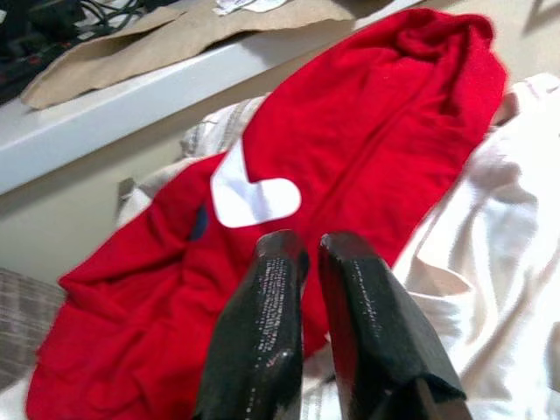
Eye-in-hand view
**Question:** between pixel [399, 240] and pixel [278, 267] which is further from camera
Format: JSON
**Answer:** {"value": "pixel [399, 240]"}

**Question:** If I'm looking through this camera, how far away is pixel [404, 276]? In inches, please. Format: JSON
**Answer:** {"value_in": 7.8}

**Question:** Would you say pixel [271, 205] lies more than 5 inches from where the camera is? Format: JSON
**Answer:** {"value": true}

**Question:** Let me know the depth of pixel [534, 402]. In inches, please. Format: JSON
**Answer:** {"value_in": 5.9}

